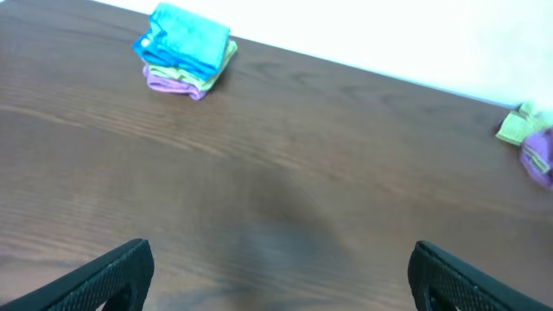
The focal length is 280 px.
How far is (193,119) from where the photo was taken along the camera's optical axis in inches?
18.52

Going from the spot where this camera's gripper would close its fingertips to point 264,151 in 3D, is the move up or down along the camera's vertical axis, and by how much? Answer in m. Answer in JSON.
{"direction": "up", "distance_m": 0.041}

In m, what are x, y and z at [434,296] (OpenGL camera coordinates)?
(0.046, -0.042, -0.082)

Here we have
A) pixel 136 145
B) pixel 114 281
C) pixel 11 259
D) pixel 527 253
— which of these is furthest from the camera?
pixel 527 253

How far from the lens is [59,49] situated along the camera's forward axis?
506 mm

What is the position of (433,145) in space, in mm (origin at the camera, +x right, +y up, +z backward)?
(310, 21, -560)

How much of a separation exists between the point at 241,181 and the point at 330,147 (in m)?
0.176

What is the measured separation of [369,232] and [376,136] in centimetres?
20.7

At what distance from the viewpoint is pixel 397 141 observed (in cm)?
54.4

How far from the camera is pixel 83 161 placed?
382 mm

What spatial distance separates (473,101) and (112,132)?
2.601ft

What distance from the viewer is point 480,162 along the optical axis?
0.558 m

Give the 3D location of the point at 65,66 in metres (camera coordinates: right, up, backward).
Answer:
(-0.371, 0.155, -0.482)

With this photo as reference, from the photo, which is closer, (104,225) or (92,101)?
(104,225)

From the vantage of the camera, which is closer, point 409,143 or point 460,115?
point 409,143

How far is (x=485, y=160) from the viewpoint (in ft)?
1.855

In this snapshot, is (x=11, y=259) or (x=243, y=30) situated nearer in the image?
(x=11, y=259)

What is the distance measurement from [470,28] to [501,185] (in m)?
0.348

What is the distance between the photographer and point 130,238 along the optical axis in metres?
0.335

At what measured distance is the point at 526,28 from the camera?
0.603 meters

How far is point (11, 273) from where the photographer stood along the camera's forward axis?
0.291m

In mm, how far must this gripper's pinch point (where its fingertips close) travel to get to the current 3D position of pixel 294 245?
291

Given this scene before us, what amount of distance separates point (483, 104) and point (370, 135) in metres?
0.388

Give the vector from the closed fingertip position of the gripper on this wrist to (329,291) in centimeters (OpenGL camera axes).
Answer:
(6.4, -13.4, -25.0)

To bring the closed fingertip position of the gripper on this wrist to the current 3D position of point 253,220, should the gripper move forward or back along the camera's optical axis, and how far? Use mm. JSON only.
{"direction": "forward", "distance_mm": 287}

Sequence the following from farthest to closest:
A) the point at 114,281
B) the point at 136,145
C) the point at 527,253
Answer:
the point at 527,253
the point at 136,145
the point at 114,281

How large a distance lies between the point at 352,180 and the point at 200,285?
0.275 m
